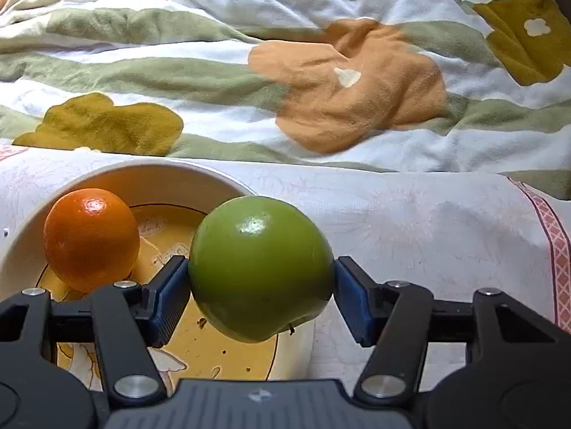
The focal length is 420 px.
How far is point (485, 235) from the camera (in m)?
0.247
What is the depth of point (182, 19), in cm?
68.9
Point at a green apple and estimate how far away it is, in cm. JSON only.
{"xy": [259, 262], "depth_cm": 12.0}
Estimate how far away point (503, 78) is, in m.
0.548
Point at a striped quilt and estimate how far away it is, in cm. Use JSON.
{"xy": [347, 30], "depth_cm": 63.4}
